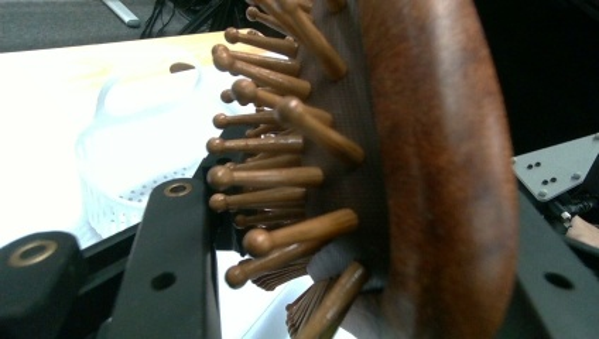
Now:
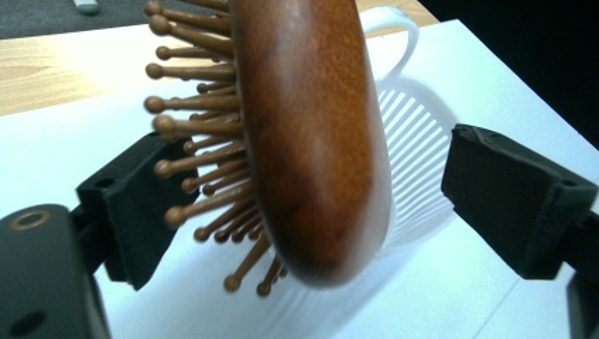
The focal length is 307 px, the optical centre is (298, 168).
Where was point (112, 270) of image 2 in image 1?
on the gripper
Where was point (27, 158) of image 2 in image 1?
out of view
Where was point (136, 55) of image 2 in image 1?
out of view
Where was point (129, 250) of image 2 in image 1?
on the gripper
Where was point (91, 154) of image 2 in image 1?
out of view
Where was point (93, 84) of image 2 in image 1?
out of view
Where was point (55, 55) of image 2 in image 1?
out of view
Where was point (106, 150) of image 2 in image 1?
out of view
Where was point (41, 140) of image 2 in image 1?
out of view
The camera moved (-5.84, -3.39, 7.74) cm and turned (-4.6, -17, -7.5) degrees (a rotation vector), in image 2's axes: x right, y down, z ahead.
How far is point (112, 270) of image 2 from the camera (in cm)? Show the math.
Same point in image 1: it moves with the camera, so can't triangulate
Depth by eye ~ 7.3 cm
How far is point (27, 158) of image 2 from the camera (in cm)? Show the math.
Same point in image 1: out of view, so can't triangulate
Depth by eye ~ 19.8 cm
